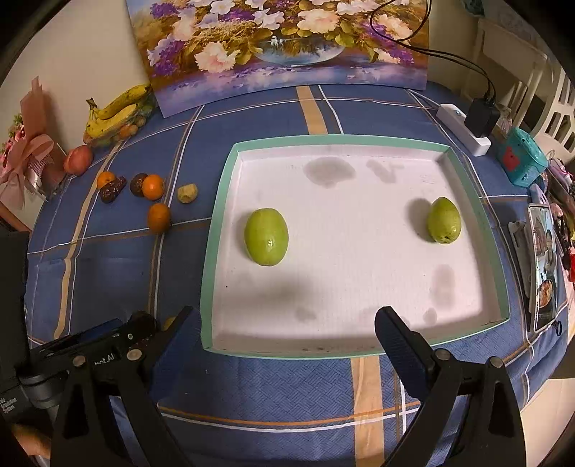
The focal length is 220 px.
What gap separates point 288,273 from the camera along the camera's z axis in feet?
0.659

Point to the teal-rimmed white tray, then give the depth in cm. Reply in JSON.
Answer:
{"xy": [337, 139], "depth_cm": 23.8}

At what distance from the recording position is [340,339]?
17.2 centimetres

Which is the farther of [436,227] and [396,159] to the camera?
[396,159]

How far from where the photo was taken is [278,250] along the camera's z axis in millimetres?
182

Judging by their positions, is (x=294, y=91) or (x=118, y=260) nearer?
(x=118, y=260)

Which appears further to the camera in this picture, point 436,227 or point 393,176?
point 393,176

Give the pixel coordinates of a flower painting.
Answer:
(288,47)

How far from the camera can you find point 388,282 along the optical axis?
18.6 cm

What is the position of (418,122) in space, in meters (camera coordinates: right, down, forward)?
(0.224, -0.211, 0.281)

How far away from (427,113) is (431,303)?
35.1cm

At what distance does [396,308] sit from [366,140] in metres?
0.193

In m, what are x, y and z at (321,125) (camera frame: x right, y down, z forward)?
(0.050, -0.173, 0.277)

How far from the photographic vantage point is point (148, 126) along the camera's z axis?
0.370 m

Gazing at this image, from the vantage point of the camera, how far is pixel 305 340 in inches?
6.91

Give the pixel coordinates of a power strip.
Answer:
[463, 129]

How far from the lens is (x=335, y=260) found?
20.1 cm

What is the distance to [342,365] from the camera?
16.3cm

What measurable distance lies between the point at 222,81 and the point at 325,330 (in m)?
0.453

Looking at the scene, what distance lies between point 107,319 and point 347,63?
57.3cm
